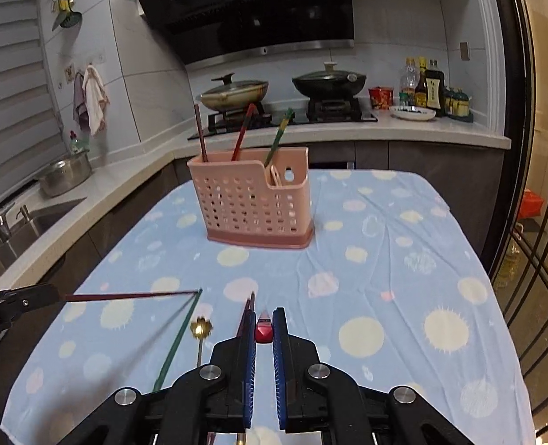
distance between pixel (470, 133) and pixel (165, 336) (cm) ... 108.6
pixel (298, 312) to pixel (333, 155) straight line (cm) ... 72.4
pixel (333, 155) depth (from camera) (cm) ... 93.1
viewer distance to pixel (165, 336) (cm) ... 30.7
